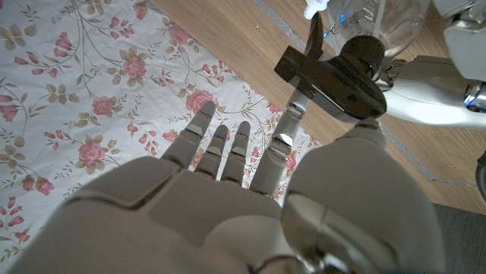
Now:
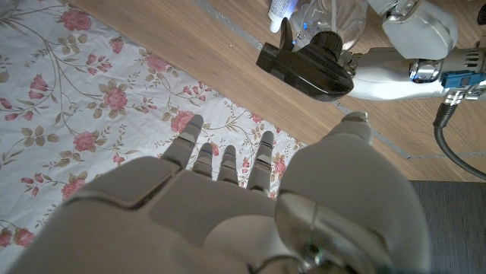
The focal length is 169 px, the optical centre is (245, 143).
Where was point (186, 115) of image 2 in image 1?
[202, 94]
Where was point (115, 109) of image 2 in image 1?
[133, 77]
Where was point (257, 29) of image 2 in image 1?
[288, 12]
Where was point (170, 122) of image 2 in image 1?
[185, 100]
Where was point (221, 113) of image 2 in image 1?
[238, 97]
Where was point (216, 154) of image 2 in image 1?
[228, 138]
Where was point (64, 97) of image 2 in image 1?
[86, 58]
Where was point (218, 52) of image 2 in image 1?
[242, 32]
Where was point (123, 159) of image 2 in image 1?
[136, 129]
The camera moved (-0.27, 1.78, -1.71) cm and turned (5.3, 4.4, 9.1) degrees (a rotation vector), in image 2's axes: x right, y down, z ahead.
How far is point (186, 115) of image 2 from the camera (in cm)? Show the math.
Match in image 1: (202, 94)
Lens distortion: small
With the camera's turn undone = (202, 94) rotated by (-5.3, -4.4, -9.1) degrees = (183, 118)
Shift in x = 183 - 186 = -3 px, too small to triangulate
Estimated depth ≈ 54.4 cm
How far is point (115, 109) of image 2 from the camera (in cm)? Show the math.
Match in image 1: (133, 77)
Lens distortion: small, but non-square pixels can throw off triangulation
Estimated depth ≈ 47.1 cm
